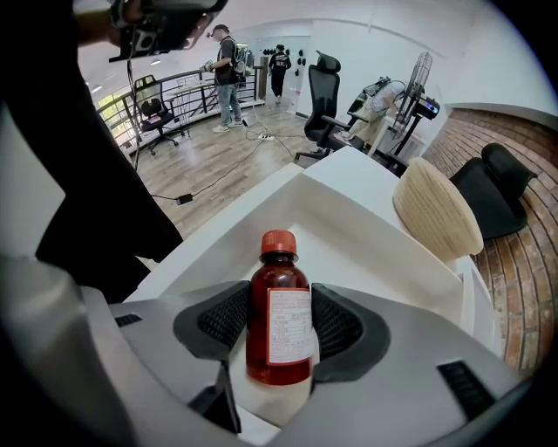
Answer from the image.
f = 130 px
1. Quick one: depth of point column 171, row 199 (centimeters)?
105.1
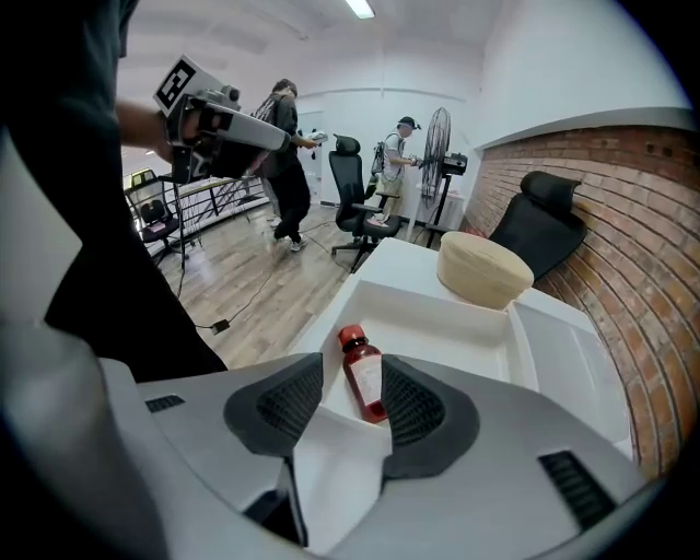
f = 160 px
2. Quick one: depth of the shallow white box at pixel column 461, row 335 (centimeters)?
20.7
